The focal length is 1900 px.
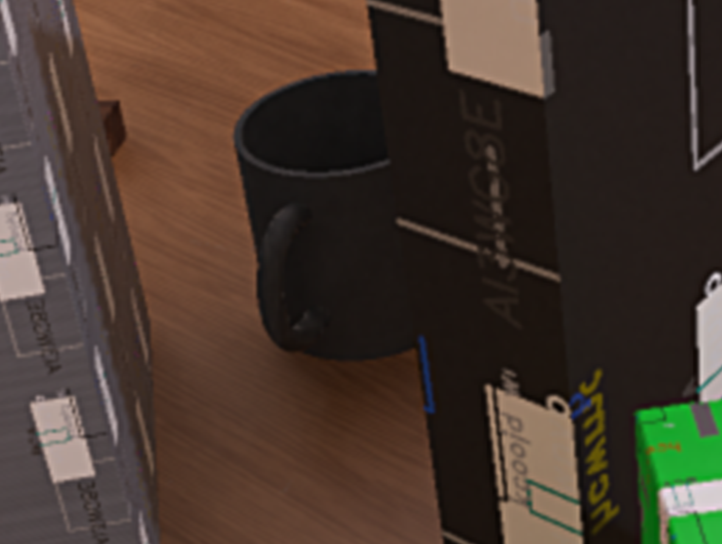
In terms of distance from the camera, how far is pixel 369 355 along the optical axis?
75.5 centimetres

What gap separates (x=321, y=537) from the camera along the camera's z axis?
0.67m

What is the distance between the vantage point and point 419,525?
26.33 inches

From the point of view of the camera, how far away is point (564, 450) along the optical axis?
1.706 ft
